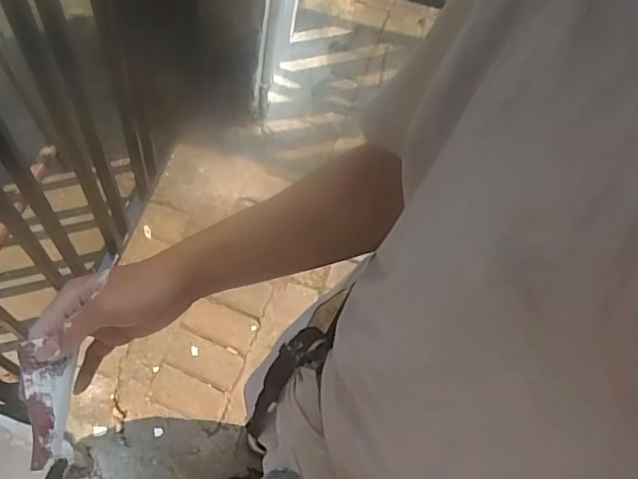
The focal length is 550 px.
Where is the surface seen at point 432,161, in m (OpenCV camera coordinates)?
(0.060, -0.042, 0.330)

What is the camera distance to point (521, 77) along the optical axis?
27.0 centimetres

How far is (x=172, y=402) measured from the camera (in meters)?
1.399

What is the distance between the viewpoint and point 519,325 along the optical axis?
10.00 inches

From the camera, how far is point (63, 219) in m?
1.524

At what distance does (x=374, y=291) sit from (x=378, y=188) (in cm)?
12.0

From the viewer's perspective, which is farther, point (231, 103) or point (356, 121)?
point (356, 121)

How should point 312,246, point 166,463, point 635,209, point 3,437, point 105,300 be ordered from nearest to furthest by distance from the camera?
1. point 635,209
2. point 105,300
3. point 312,246
4. point 3,437
5. point 166,463

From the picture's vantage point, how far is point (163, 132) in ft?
5.139

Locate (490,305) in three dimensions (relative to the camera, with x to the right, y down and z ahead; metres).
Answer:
(0.075, 0.031, 0.267)

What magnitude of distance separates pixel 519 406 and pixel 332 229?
0.838 ft

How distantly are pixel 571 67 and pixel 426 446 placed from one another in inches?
8.04

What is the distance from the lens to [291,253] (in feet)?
1.587

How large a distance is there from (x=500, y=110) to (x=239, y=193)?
1.442 meters

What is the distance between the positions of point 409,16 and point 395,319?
174.3cm

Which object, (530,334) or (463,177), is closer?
(530,334)

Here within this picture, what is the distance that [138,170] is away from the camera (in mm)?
1577

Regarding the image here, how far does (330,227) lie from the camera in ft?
1.587

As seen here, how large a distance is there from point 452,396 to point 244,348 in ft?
3.973

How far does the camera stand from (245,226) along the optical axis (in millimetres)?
457

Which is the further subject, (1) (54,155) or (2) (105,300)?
(1) (54,155)

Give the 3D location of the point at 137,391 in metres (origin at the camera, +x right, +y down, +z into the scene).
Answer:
(-0.479, 0.403, 1.381)

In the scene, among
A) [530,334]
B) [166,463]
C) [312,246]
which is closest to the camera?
[530,334]
